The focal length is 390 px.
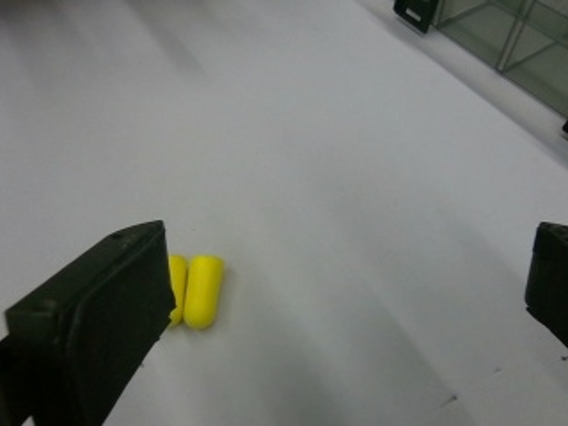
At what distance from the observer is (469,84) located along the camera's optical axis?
0.19 metres

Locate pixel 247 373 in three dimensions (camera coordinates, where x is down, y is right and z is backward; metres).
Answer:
(0.055, -0.012, -0.133)

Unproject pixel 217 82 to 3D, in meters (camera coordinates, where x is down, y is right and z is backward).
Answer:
(-0.070, -0.035, -0.211)

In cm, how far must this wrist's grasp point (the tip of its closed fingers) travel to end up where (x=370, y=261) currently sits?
4.2

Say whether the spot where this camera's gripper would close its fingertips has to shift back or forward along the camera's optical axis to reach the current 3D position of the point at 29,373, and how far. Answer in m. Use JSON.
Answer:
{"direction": "back", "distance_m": 0.052}

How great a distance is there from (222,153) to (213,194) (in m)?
0.02

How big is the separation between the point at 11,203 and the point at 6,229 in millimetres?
14

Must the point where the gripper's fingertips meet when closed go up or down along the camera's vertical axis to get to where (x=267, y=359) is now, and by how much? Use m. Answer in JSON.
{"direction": "down", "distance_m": 0.044}

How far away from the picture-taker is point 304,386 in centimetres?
12.8

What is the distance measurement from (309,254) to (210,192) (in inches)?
2.12

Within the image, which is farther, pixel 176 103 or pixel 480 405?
pixel 176 103

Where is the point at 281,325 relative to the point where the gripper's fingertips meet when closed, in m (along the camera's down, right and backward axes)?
(0.034, -0.019, -0.028)

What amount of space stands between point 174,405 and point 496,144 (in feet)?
0.56

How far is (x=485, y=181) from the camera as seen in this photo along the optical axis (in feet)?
0.53

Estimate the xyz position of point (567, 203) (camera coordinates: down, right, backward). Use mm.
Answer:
(-4, 119, -152)

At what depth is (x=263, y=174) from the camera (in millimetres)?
176

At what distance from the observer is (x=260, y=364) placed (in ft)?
0.44

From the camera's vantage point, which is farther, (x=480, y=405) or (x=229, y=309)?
(x=229, y=309)

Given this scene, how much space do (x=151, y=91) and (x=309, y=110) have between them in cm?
8.7

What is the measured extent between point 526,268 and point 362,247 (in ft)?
0.20

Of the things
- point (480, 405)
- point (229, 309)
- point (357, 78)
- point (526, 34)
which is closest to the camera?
point (480, 405)

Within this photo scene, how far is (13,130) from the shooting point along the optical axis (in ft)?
0.68

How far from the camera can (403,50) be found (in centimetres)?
21.1

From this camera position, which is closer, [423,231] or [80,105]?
[423,231]

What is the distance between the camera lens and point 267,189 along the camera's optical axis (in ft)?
0.56

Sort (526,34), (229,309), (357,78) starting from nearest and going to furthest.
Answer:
(229,309)
(526,34)
(357,78)

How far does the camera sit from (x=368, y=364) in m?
0.13
